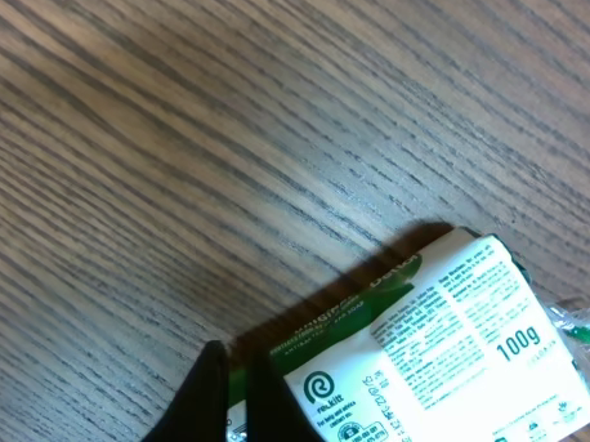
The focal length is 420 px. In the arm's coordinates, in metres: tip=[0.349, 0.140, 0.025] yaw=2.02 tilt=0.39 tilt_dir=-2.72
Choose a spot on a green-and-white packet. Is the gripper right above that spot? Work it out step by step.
Green-and-white packet: pixel (436, 362)
Going straight down, the gripper lands at: (233, 314)
Gap right in the image ≈ 0.050 m
Gap up in the image ≈ -0.003 m
Image right, in the arm's axes = (cos(yaw), sin(yaw)) = (cos(2.02), sin(2.02)) = (-0.434, 0.901)
Image up, in the arm's axes = (-sin(yaw), cos(yaw)) = (-0.901, -0.434)
Move = gap right × image right + gap up × image up = 0.050 × (-0.434, 0.901) + (-0.003) × (-0.901, -0.434) = (-0.019, 0.046) m
New position = tip + move = (0.349, 0.140) + (-0.019, 0.046) = (0.330, 0.186) m
Length of the move = √((-0.019)² + 0.046²) = 0.050 m
Lined up (within 0.02 m)? 0.050 ≥ 0.02, so no
